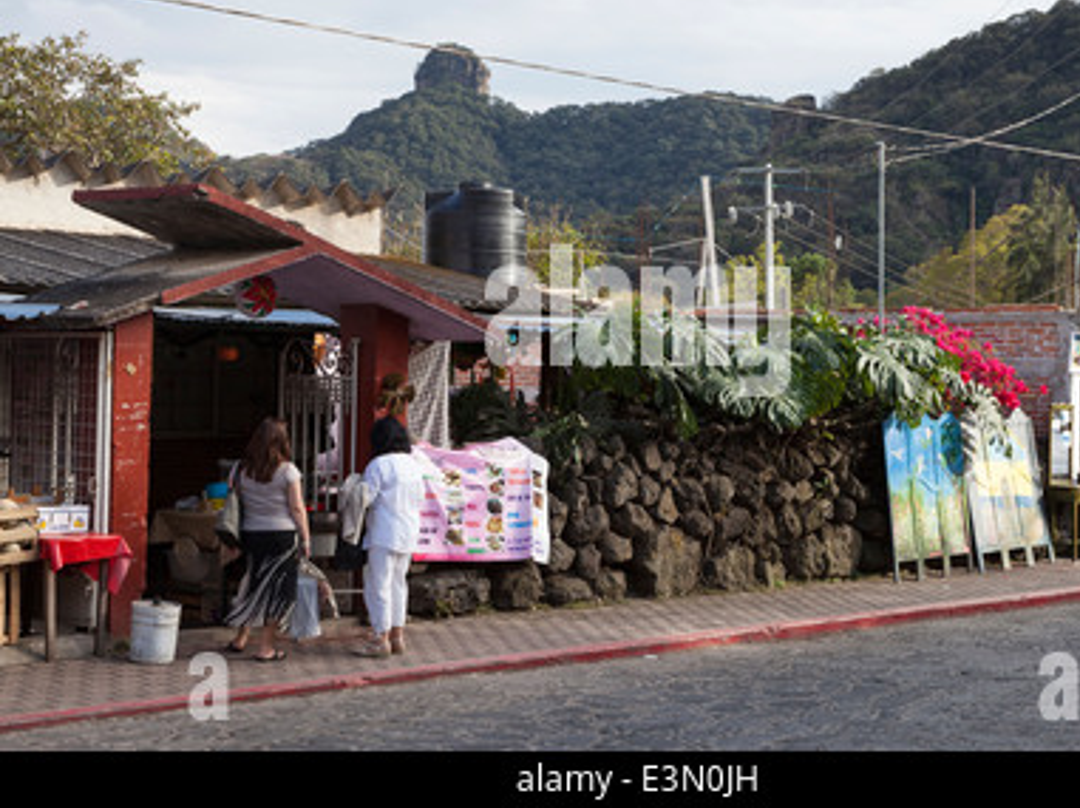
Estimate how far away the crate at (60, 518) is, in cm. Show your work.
Opposite edges: (37, 518), (91, 518)
Physical size ≈ 39.8 cm
Apparent size = 91 - 37 = 54 px
Focal length ≈ 1460 px
Distance from the camera = focal length · physical size / apparent size = 1460 · 39.8 / 54 = 1076.1 cm
